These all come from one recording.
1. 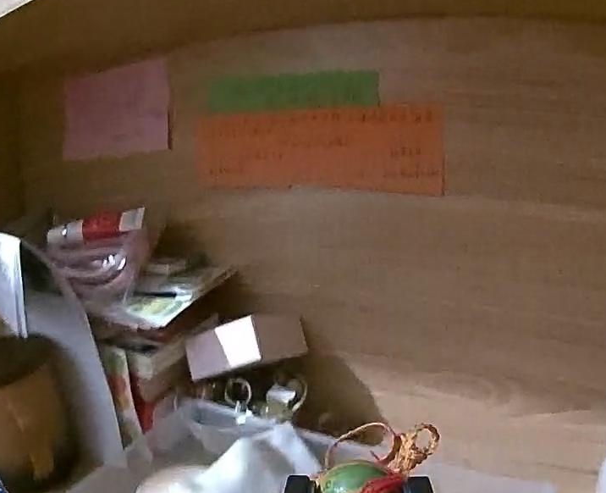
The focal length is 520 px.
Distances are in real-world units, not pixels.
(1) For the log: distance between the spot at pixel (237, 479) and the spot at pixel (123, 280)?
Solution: distance from the spot at pixel (237, 479) to the spot at pixel (123, 280) is roughly 21.3 cm
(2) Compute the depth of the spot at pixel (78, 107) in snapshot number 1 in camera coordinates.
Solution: The camera is separated from the spot at pixel (78, 107) in snapshot number 1 by 49.4 cm.
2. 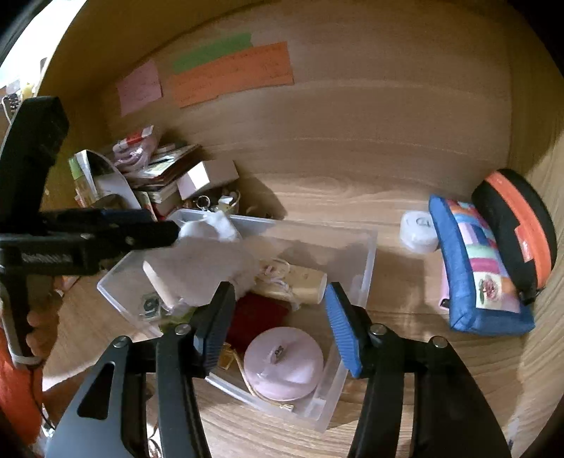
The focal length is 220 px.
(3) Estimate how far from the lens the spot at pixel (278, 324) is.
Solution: The z-distance from the camera to the spot at pixel (278, 324) is 19.2 cm.
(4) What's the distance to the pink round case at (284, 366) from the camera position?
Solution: The pink round case at (284, 366) sits 13.0 cm from the camera.
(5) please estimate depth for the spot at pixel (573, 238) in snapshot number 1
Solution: In camera coordinates, the spot at pixel (573, 238) in snapshot number 1 has a depth of 32.7 cm.
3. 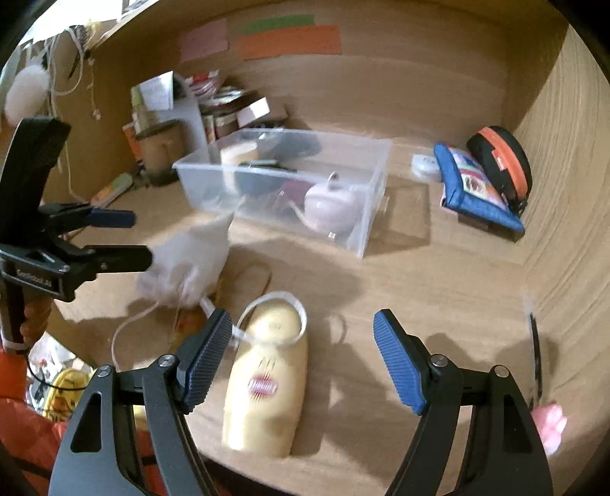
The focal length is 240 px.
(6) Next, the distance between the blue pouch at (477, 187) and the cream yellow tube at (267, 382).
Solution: The blue pouch at (477, 187) and the cream yellow tube at (267, 382) are 31.0 cm apart.
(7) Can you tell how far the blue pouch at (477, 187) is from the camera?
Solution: The depth of the blue pouch at (477, 187) is 22.9 cm.
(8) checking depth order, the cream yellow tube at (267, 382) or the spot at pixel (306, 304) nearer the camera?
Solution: Between the cream yellow tube at (267, 382) and the spot at pixel (306, 304), the lens is nearest to the cream yellow tube at (267, 382).
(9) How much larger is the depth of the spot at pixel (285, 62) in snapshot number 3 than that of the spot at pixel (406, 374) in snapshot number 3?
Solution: Behind the spot at pixel (406, 374) in snapshot number 3, at a greater camera distance, sits the spot at pixel (285, 62) in snapshot number 3, by 27.3 cm.
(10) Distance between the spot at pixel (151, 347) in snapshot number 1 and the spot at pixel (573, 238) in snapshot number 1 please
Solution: A straight line from the spot at pixel (151, 347) in snapshot number 1 to the spot at pixel (573, 238) in snapshot number 1 would be 32.6 cm long.
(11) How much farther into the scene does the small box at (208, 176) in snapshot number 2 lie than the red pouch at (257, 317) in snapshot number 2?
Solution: The small box at (208, 176) in snapshot number 2 sits deeper in the scene than the red pouch at (257, 317) in snapshot number 2, by 8.3 cm.
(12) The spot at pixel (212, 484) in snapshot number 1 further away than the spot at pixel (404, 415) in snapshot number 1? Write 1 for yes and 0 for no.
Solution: 0
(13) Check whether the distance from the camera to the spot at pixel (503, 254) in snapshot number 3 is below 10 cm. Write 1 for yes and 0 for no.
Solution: 0
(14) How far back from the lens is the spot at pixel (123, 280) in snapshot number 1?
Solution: Seen from the camera, the spot at pixel (123, 280) in snapshot number 1 lies at a depth of 39.8 cm.
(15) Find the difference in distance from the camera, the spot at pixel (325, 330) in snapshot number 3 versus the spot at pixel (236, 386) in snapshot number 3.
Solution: The range offset of the spot at pixel (325, 330) in snapshot number 3 beyond the spot at pixel (236, 386) in snapshot number 3 is 5.4 cm.
